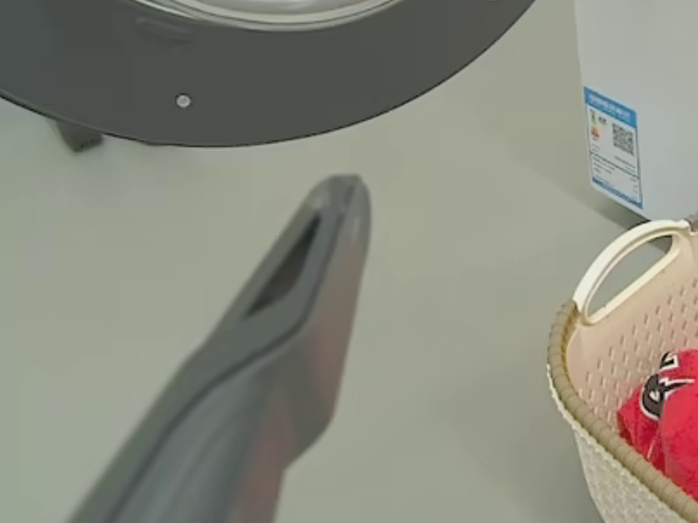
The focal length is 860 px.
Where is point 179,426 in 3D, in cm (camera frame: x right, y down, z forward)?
(-1.5, 1.4, 7.9)

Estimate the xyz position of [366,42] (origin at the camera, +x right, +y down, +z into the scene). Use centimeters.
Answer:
(0.9, -13.6, 51.6)

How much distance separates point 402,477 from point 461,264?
0.769 ft

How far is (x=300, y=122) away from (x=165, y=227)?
426 millimetres

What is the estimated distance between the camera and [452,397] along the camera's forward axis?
2.200 feet

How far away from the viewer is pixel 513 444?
62.3cm

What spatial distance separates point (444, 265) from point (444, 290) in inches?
1.35

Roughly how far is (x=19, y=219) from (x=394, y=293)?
1.509 feet

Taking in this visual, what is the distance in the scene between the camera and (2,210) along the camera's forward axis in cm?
101.8

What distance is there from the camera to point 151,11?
466mm

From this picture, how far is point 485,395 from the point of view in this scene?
665 mm

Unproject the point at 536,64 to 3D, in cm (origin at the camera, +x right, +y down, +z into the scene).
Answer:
(23.4, -25.5, 104.9)

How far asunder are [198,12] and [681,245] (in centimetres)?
33.3

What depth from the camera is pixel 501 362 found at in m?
0.69

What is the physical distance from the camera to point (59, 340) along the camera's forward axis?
82.5cm

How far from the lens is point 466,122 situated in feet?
3.23

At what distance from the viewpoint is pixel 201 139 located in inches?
20.67

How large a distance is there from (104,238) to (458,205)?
0.37 metres
